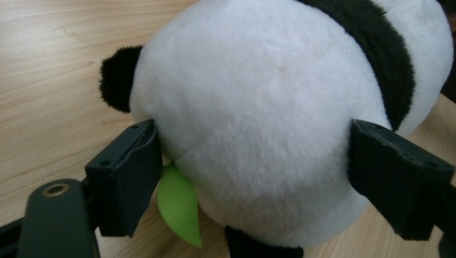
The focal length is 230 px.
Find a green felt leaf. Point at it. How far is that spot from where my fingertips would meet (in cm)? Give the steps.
Where the fingertips would meet: at (248, 133), depth: about 11.2 cm
Green felt leaf: at (180, 206), depth: about 8.7 cm
Forward = object depth - fingertip depth = 8.7 - 11.2 = -2.5 cm
Right of the fingertips: about -2.8 cm
Down from the fingertips: about 2.7 cm
Total distance = sqrt(forward^2 + right^2 + down^2) = sqrt((-2.5)^2 + (-2.8)^2 + 2.7^2) = 4.6 cm
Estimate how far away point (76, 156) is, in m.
0.14
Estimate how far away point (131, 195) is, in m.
0.07
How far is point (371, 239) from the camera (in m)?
0.18
